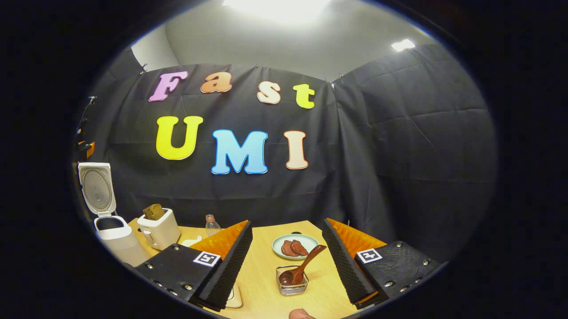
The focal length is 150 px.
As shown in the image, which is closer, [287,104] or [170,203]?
[170,203]

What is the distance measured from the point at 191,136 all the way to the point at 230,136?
255mm

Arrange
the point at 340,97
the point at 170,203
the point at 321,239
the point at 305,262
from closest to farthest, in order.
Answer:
the point at 305,262, the point at 321,239, the point at 170,203, the point at 340,97

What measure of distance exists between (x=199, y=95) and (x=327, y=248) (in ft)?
4.03

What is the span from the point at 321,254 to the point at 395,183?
23.33 inches

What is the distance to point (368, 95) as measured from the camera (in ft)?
2.70

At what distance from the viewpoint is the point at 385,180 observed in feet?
2.26

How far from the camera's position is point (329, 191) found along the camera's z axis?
96.7 centimetres

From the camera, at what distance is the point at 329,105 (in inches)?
43.44

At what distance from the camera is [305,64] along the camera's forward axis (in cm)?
128.5

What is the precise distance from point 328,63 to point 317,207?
2044mm

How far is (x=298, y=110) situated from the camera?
102.5 centimetres

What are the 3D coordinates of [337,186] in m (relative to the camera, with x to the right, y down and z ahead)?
(0.375, 0.199, 0.956)

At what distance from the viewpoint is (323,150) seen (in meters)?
1.03

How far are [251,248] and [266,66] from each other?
152.5cm

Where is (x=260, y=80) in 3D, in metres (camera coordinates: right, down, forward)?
(-0.194, -0.723, 0.938)

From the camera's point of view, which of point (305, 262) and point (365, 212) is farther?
point (365, 212)

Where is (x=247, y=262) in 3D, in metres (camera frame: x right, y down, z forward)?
(-0.142, 0.433, 0.394)

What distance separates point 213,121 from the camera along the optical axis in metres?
0.79

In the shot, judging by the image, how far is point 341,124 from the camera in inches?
39.88

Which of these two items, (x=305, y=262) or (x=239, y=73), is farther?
(x=239, y=73)

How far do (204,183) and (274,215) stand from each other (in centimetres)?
49.8

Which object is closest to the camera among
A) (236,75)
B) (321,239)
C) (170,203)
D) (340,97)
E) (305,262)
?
(305,262)
